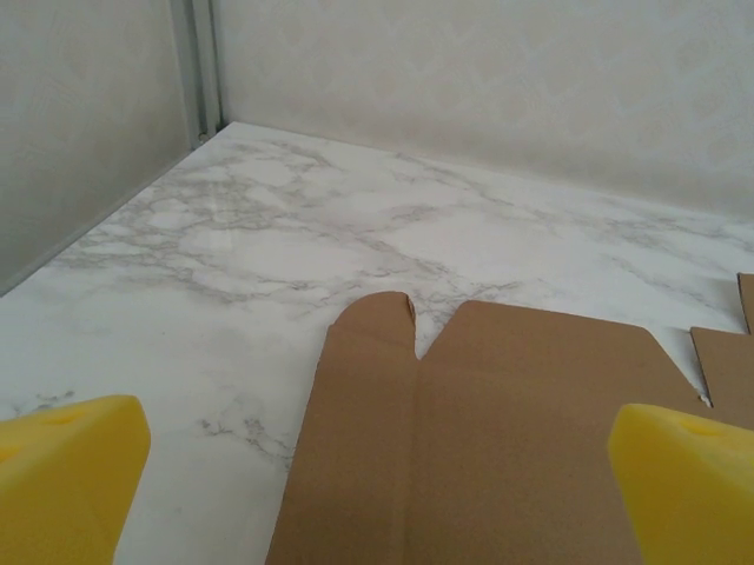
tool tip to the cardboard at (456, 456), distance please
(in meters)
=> 0.130
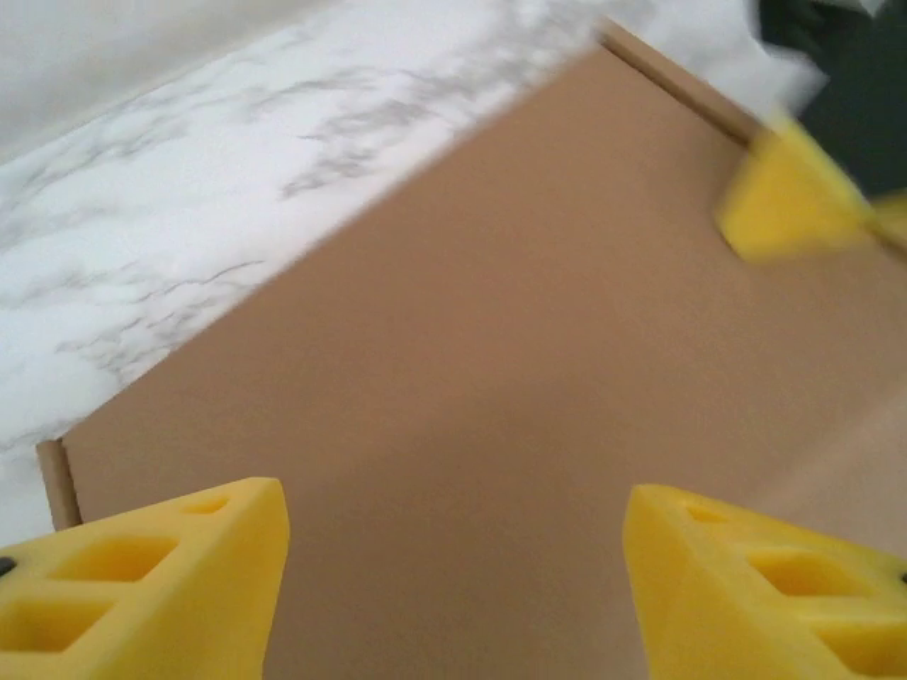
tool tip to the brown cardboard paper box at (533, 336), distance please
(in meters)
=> 0.096
